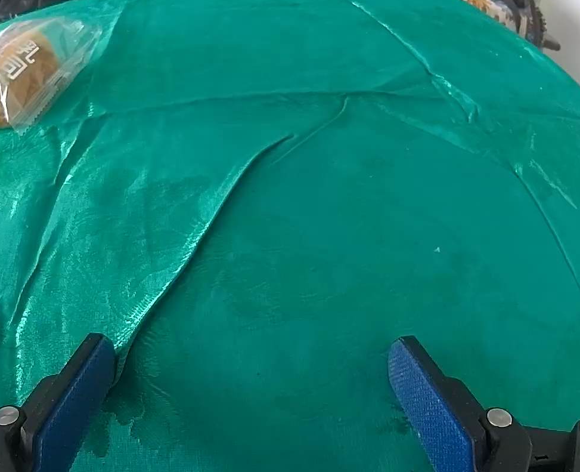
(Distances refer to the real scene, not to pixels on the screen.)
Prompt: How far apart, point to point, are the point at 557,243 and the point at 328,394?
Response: Somewhere around 14.0 cm.

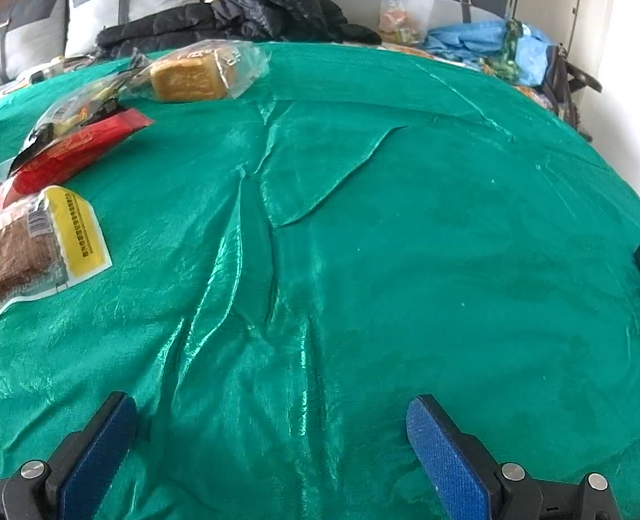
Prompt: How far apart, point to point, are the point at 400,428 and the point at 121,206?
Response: Somewhere around 18.3 cm.

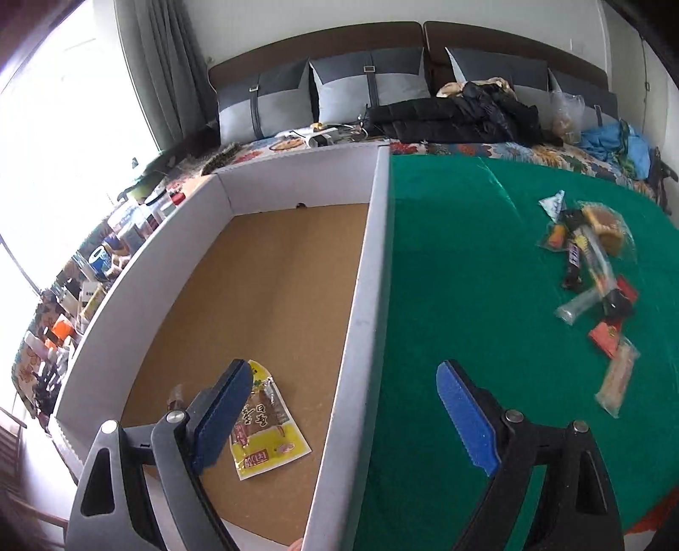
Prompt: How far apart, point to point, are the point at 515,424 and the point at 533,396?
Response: Somewhere around 17.4 cm.

